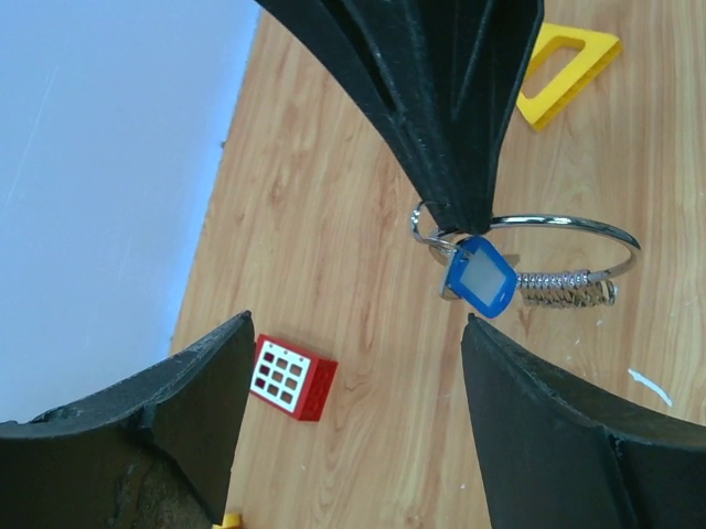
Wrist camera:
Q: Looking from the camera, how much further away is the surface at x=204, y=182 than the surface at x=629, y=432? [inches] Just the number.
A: 27.3
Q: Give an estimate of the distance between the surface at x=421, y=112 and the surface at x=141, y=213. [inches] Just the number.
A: 25.0
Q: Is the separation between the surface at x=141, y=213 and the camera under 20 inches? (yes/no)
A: no
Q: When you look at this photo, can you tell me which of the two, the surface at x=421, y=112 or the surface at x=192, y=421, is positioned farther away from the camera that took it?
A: surface at x=421, y=112
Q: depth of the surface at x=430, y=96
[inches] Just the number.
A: 5.2
